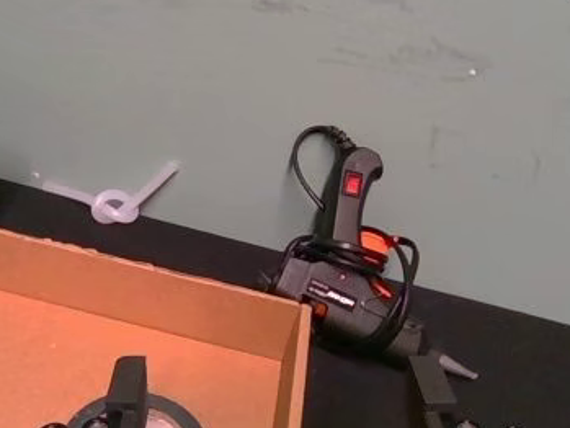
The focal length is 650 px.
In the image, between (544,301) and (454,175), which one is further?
(544,301)

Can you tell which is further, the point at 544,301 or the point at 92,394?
the point at 544,301

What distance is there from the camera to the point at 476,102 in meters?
0.37

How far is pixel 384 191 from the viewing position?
1.336 feet

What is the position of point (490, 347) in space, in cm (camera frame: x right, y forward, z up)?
(12.4, 39.8, -8.0)

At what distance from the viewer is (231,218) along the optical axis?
1.429 feet

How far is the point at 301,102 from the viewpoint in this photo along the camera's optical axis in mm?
387

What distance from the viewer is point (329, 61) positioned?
1.220 ft

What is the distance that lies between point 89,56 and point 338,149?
168 mm

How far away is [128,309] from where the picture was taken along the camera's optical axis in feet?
1.14

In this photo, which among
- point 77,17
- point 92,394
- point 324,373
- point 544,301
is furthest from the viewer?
point 544,301

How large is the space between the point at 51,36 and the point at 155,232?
0.470ft

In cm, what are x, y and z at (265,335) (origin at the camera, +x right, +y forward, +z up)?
(-1.1, 34.5, -6.4)

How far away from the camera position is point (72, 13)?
0.39 meters

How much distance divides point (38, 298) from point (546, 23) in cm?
31.3

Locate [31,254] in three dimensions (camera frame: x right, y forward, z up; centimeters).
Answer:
(-13.5, 33.8, -2.1)

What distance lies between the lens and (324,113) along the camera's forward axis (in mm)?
388

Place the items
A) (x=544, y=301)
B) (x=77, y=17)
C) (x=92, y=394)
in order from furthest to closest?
(x=544, y=301), (x=77, y=17), (x=92, y=394)

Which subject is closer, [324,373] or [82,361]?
[82,361]

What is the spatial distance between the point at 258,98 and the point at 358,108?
6.0 centimetres

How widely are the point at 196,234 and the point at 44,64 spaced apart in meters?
0.15

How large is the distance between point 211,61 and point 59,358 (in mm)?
189

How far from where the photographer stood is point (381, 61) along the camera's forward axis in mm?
367
